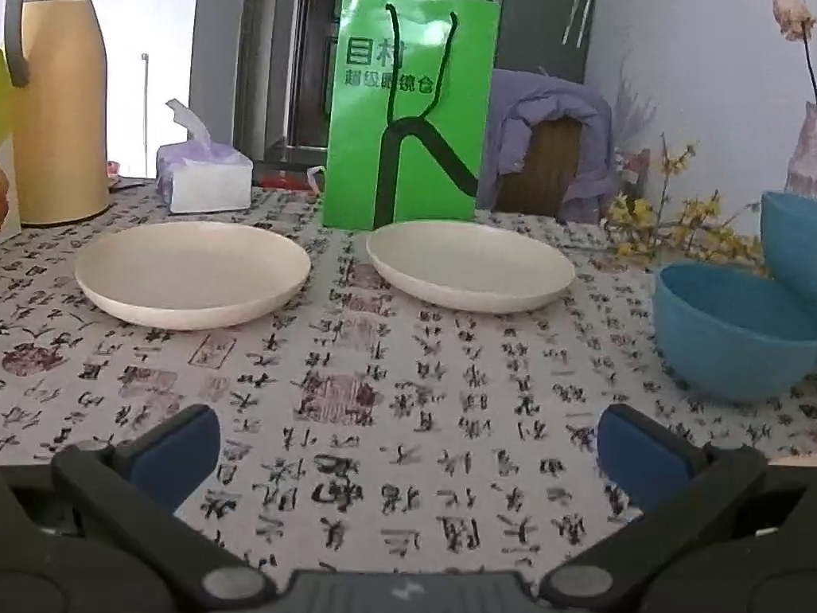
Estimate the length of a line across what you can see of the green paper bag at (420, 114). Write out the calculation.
True span: about 18.2 cm
Endpoints: (331, 105), (485, 122)
Apparent span = sqrt((485 - 331)^2 + (122 - 105)^2) = 155 px
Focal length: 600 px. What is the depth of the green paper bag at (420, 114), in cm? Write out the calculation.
Depth = focal length * true span / apparent span = 600 * 18.2 / 155 = 70.5 cm
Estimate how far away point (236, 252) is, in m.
0.568
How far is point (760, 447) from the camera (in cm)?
36.3
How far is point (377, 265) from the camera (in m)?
0.543
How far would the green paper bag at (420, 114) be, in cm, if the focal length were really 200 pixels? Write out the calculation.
Depth = focal length * true span / apparent span = 200 * 18.2 / 155 = 23.5 cm
